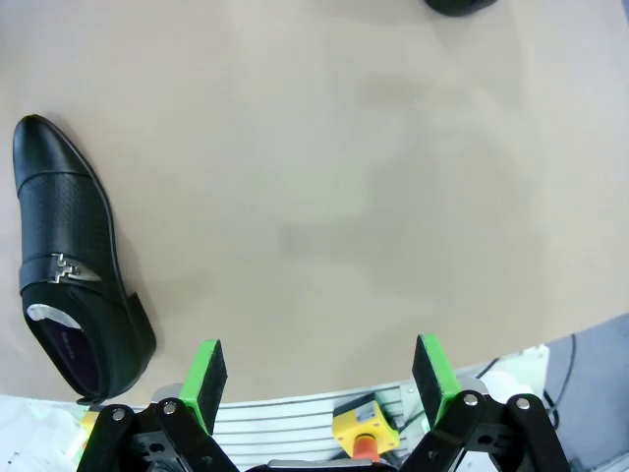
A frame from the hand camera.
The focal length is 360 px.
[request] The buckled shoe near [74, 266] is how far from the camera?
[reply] Around 24.1 cm.
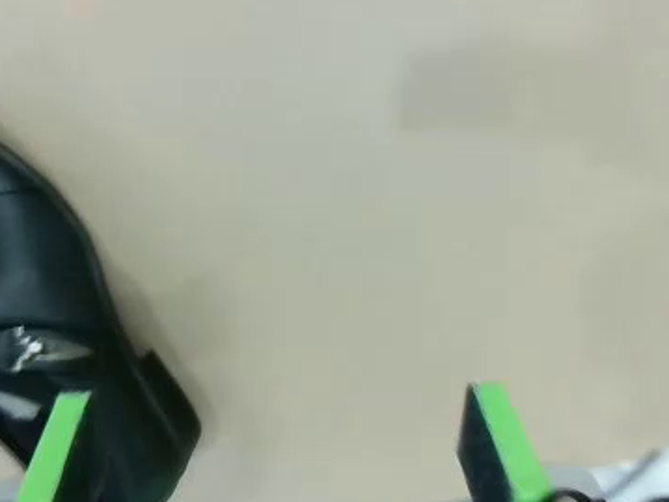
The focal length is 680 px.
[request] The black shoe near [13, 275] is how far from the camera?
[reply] Around 33.6 cm.
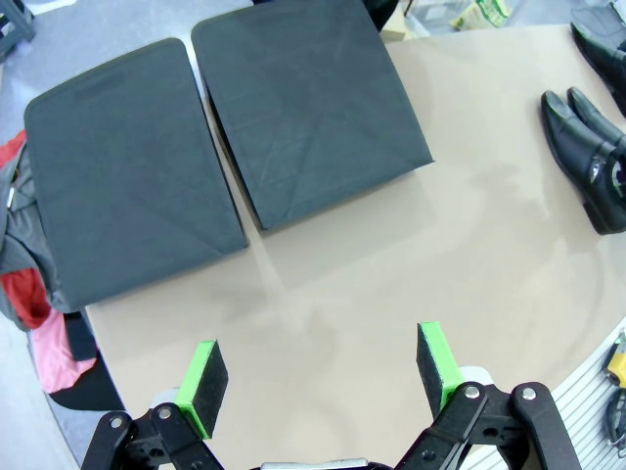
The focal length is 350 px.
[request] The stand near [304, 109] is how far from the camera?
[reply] Around 36.4 cm.
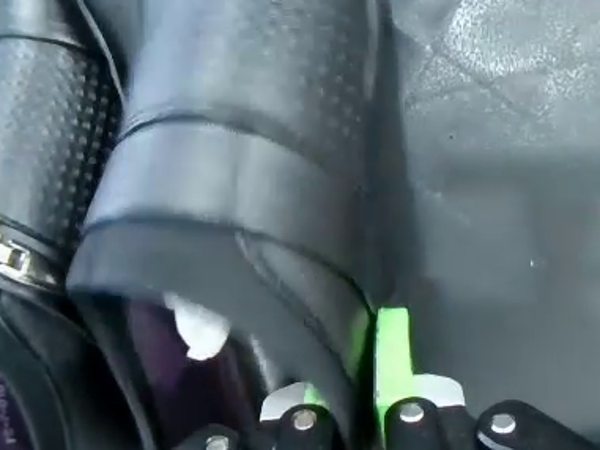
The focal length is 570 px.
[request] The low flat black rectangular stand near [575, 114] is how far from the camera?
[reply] Around 17.0 cm.
